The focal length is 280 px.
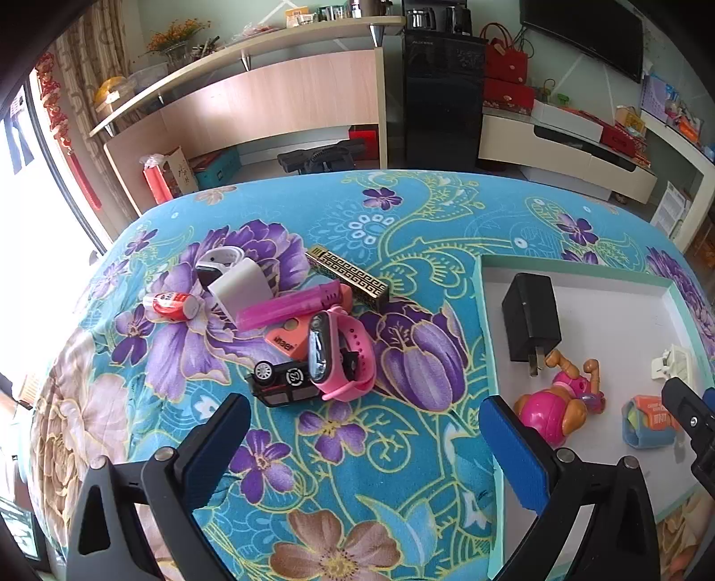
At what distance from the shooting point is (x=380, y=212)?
10.82 inches

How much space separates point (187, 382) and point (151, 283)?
15.8 cm

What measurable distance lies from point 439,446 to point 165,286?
0.304 metres

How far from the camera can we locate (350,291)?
20.4cm

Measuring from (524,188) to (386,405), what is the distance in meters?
0.332

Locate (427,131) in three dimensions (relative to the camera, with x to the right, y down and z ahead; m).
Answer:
(0.275, -0.782, 0.957)

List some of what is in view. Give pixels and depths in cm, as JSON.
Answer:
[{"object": "toy car", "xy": [286, 384], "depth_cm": 15.5}]

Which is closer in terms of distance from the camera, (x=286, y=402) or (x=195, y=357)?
(x=286, y=402)

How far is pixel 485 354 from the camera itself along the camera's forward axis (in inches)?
7.27

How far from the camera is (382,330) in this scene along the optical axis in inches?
8.03

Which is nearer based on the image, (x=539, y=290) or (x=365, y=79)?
(x=539, y=290)

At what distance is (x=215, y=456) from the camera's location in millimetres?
74

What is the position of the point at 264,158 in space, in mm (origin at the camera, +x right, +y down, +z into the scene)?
(-601, -961, 1409)

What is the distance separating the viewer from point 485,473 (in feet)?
0.445

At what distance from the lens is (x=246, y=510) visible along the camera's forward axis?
0.128 meters

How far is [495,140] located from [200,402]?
1362mm

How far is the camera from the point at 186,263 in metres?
0.265

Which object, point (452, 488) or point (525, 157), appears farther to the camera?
point (525, 157)
